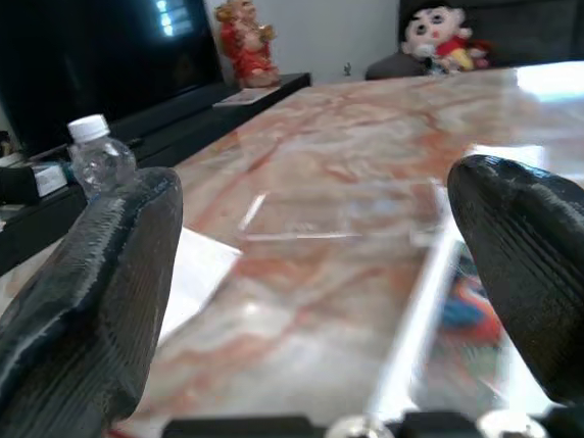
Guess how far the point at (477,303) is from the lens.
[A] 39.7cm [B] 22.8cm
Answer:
B
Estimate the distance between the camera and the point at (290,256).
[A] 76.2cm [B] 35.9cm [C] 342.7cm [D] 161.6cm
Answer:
B
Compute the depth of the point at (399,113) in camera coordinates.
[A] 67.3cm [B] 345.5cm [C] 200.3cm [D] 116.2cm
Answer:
A
